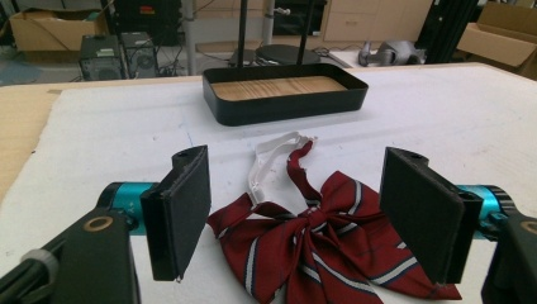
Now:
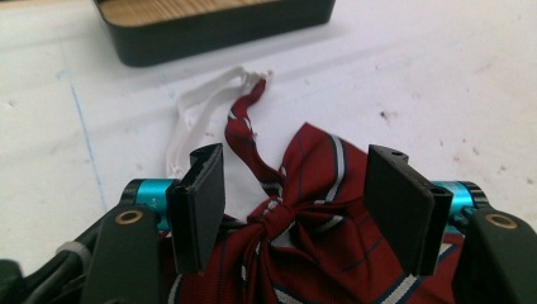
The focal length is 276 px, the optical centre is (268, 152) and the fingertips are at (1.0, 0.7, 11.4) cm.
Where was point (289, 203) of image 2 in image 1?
[324, 210]
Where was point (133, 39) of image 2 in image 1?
[230, 109]
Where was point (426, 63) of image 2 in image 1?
[433, 144]
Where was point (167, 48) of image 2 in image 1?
[248, 116]
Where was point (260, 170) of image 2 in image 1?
[307, 190]
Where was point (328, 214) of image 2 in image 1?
[348, 221]
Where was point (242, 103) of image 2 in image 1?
[296, 153]
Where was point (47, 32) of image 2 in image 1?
[172, 99]
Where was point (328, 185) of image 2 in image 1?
[349, 206]
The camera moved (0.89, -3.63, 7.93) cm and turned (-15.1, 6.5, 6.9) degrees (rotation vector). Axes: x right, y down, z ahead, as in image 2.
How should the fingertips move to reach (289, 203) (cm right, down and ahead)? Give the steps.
In image 1: (324, 210)
Lens distortion: small
With the camera's turn undone = (324, 210) rotated by (15.1, -6.5, -6.9) degrees = (293, 131)
Parallax in y = 131 - 203 = -72 px
Pixels from centre = 131 - 152 = -21 px
Depth = (focal length * move down - pixels from centre * move ahead) / parallax = (276 * (-3.63) - (-21) * 7.93) / (-72) = (-1001.88 - (-166.53)) / (-72) = -835.35 / (-72) = 11.6 cm
Right of the camera = (x - centre x) * depth / focal length = (289 - 268) * 11.6 / 276 = 0.9 cm
Down from the camera = (y - centre y) * depth / focal length = (203 - 152) * 11.6 / 276 = 2.1 cm
From the fingertips = (right, down, depth) - fingertips = (0.9, 2.1, 11.6) - (1.0, 0.7, 11.4) = (-0.1, 1.4, 0.2) cm
Between the fingers? maybe
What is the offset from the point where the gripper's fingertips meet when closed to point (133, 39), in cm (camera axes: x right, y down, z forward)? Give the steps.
In image 1: (230, 109)
Lens distortion: small
With the camera's turn undone = (230, 109) rotated by (15.1, -6.5, -6.9) degrees = (183, 35)
Parallax in x = 183 - 133 = 50 px
Pixels from centre = 183 - 268 = -85 px
Depth = (focal length * move right - pixels from centre * move ahead) / parallax = (276 * 0.89 - (-85) * 7.93) / 50 = (245.64 - (-674.05)) / 50 = 919.69 / 50 = 18.4 cm
Right of the camera = (x - centre x) * depth / focal length = (133 - 268) * 18.4 / 276 = -9.0 cm
Down from the camera = (y - centre y) * depth / focal length = (39 - 152) * 18.4 / 276 = -7.5 cm
From the fingertips = (right, down, depth) - fingertips = (-9.0, -7.5, 18.4) - (1.0, 0.7, 11.4) = (-10.0, -8.2, 7.0) cm
Between the fingers? no
